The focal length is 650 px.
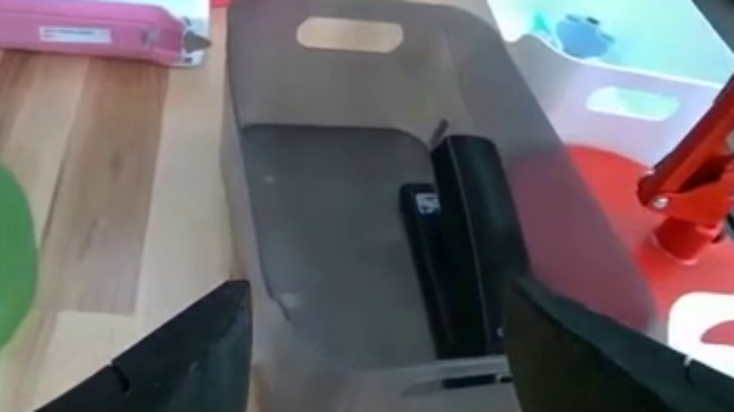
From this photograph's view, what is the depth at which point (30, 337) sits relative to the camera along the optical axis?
0.247 metres

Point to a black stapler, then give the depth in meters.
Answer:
(464, 263), 0.283 meters

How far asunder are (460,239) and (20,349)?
0.610 feet

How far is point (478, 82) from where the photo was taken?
343mm

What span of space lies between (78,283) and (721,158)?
28.4 cm

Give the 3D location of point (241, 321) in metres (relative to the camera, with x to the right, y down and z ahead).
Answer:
(-0.018, 0.017, 0.092)

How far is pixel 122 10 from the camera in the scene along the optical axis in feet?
1.105

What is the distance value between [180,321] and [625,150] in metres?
0.361

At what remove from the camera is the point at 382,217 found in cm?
33.9

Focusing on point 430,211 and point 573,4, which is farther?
point 573,4

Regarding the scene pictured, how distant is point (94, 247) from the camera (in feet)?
0.918

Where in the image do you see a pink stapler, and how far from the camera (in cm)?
(56,14), 32.8 cm

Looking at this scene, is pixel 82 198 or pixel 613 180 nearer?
pixel 82 198

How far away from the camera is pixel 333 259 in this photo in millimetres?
313

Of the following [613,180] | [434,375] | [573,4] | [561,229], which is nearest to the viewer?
[434,375]

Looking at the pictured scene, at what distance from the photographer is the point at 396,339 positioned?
295 millimetres

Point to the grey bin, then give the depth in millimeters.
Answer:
(355, 94), 359 millimeters

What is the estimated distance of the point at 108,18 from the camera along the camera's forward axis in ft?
1.107

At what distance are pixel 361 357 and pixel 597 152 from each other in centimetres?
20.0

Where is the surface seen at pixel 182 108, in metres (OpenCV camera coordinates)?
(-0.103, -0.054, 0.351)
